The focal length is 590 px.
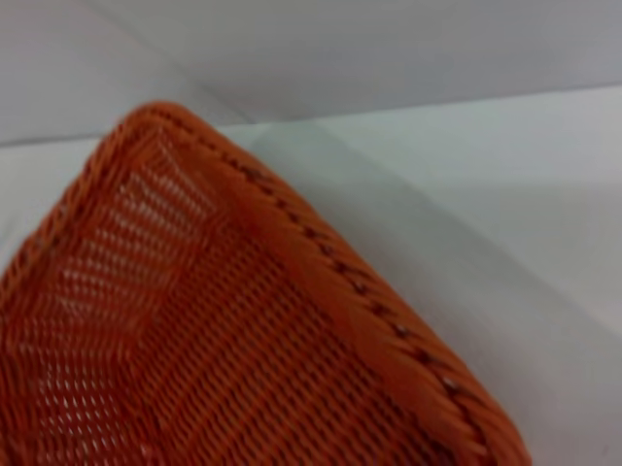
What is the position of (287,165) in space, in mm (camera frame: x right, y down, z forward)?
(-20, -44, 378)

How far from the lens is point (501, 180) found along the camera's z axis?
28.8 cm

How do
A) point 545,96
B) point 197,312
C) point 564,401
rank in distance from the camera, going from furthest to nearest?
point 197,312 > point 545,96 > point 564,401

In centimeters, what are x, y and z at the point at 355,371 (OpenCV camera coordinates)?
(1.9, 6.8, 29.2)

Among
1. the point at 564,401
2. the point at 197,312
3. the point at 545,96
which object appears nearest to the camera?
the point at 564,401

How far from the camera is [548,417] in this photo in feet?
0.781

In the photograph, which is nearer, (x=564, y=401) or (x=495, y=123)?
(x=564, y=401)

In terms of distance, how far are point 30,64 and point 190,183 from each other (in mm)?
164

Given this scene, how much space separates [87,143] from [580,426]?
1.515 ft

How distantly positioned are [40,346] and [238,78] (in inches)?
7.80

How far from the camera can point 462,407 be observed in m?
0.182

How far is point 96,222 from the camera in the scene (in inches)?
13.39

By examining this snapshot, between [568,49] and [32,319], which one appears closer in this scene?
[568,49]

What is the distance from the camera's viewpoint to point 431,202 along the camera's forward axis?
306mm

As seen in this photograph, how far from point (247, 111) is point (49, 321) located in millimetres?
180

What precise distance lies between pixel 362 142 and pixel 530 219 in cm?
11.5

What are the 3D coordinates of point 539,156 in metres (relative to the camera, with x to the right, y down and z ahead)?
(0.105, -0.037, 0.281)

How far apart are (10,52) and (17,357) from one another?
0.212 m

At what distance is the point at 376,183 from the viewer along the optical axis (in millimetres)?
331

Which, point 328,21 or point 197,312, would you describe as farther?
point 197,312

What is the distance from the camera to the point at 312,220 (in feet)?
0.797

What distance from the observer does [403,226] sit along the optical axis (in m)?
0.310

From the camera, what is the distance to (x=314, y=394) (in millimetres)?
299
